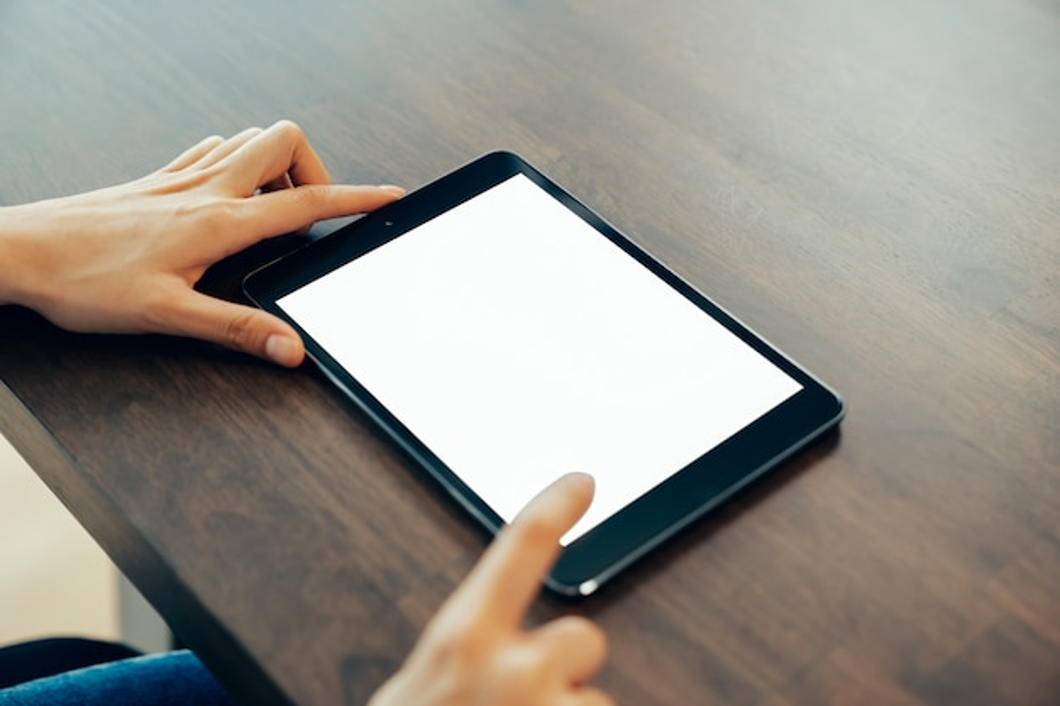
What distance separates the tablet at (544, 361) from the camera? I'd estimate 731 millimeters.
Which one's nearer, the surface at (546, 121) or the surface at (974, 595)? The surface at (974, 595) is closer.
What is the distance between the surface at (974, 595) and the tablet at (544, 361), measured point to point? About 181 millimeters.
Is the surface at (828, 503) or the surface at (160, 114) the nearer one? The surface at (828, 503), I think.
